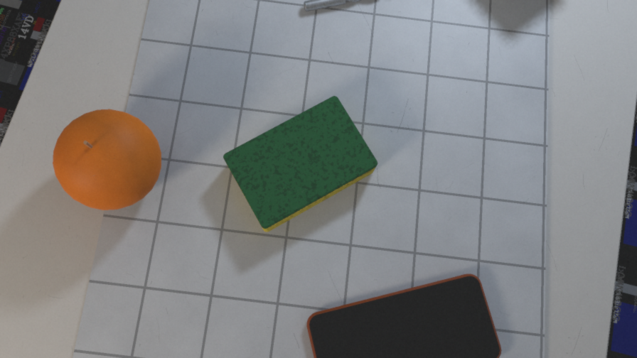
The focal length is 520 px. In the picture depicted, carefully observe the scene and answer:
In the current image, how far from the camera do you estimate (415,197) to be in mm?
442

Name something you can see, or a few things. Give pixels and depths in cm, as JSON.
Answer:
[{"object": "sponge", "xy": [300, 163], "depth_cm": 41.7}]

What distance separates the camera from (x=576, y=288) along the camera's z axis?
0.432 m

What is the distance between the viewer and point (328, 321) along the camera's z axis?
408 millimetres

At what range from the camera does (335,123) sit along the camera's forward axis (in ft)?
1.395

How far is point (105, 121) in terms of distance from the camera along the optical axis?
14.86 inches

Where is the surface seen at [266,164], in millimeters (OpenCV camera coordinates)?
(-42, -12, 415)

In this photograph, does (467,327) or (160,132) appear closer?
(467,327)

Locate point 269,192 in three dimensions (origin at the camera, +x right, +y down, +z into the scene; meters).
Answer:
(-0.039, 0.011, 0.410)

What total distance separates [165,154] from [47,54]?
0.477 ft

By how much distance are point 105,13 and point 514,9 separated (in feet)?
1.248

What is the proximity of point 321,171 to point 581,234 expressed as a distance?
0.231 meters

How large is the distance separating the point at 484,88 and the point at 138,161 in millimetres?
304

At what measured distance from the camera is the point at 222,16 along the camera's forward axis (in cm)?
47.4

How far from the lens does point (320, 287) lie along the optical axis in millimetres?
422

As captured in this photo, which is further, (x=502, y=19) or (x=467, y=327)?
(x=502, y=19)

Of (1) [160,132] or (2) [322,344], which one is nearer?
(2) [322,344]

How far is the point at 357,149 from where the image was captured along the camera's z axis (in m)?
0.421
